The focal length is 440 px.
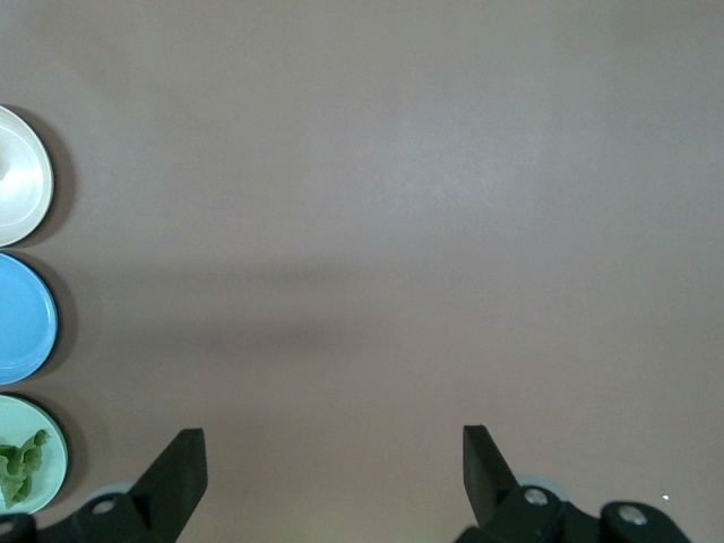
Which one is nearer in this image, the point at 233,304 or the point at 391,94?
the point at 391,94

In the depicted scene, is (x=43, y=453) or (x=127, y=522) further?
(x=43, y=453)

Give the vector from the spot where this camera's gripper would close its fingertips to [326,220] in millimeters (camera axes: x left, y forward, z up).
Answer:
(43, 453, 135)

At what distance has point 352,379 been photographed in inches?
25.50

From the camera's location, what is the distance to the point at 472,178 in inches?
23.86

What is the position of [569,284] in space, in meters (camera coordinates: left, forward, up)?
(-0.293, 0.625, -0.016)

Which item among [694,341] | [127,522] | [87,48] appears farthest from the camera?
[694,341]

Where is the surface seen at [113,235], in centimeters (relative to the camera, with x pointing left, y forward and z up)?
(36.0, 62.3, 5.4)

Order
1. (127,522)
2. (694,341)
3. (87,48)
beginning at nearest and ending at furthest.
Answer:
(127,522), (87,48), (694,341)

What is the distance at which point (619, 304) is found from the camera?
628 mm

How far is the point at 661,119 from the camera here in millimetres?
591

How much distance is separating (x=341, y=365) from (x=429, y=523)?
0.949 ft

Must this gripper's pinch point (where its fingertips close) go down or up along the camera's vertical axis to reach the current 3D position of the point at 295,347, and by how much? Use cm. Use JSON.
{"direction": "down", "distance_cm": 5.0}

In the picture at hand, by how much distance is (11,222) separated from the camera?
0.609 meters

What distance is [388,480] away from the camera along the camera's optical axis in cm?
66.9

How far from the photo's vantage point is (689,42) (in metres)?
0.577

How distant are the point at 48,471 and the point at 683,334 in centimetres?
97.0

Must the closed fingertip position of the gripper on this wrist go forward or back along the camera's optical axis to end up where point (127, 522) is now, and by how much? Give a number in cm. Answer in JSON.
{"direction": "back", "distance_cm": 6.7}

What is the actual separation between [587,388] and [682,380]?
14.0 centimetres

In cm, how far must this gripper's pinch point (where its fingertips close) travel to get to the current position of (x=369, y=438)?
53.2

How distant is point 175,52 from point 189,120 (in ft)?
0.297

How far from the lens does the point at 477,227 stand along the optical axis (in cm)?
61.5

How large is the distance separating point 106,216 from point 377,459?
0.534 metres

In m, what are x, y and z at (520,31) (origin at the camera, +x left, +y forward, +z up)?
(-0.208, 0.579, 0.323)

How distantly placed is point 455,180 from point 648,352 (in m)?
0.381

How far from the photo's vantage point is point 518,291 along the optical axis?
627 millimetres
